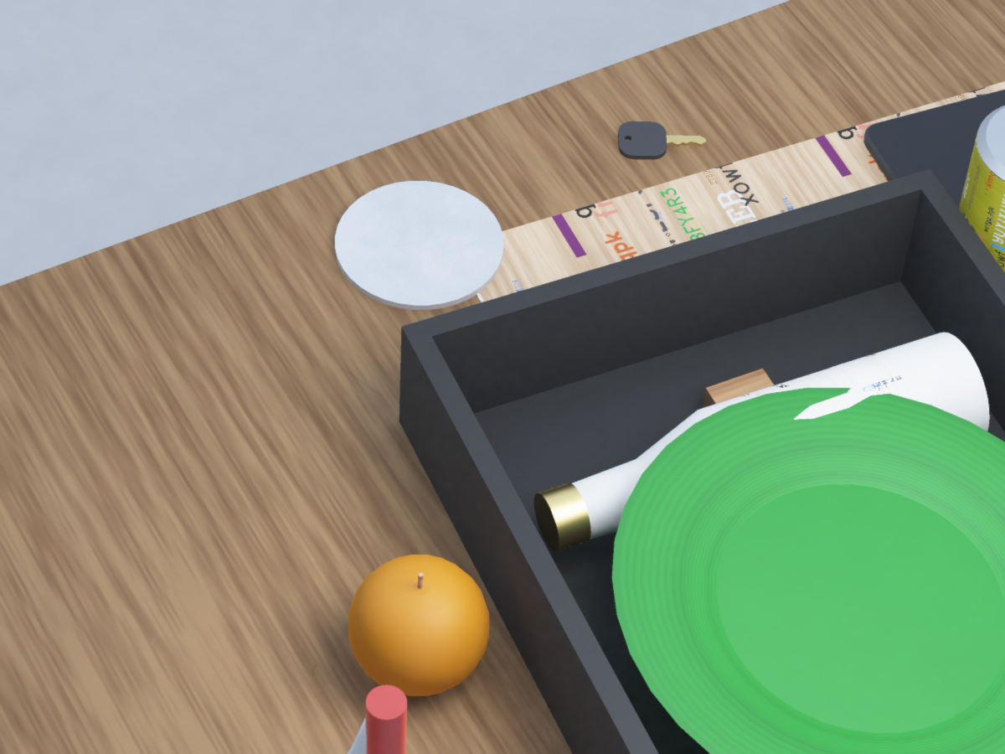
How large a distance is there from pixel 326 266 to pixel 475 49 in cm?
125.6

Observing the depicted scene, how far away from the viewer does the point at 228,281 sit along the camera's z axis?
1.511 metres

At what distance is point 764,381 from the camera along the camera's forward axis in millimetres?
1454

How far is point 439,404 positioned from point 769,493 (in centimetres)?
16.6

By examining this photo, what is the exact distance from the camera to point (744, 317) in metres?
1.491

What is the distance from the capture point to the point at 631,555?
132.3cm

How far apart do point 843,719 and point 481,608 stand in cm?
17.6

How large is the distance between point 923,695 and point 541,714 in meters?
0.181

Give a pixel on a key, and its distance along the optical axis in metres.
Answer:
[650,140], 1.588 metres

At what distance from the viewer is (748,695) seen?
1.290m

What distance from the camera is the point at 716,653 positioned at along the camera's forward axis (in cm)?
130.3

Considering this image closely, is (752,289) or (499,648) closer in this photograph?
(499,648)

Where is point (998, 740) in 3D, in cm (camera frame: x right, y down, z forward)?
(22.7, 16.6, 128.7)

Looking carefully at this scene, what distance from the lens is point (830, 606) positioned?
4.363 feet

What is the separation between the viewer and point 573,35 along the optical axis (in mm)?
2765

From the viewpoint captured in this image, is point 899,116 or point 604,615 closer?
point 604,615

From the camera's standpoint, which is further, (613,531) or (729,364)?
(729,364)

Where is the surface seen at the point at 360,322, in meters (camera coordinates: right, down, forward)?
(-0.075, -0.029, 1.496)
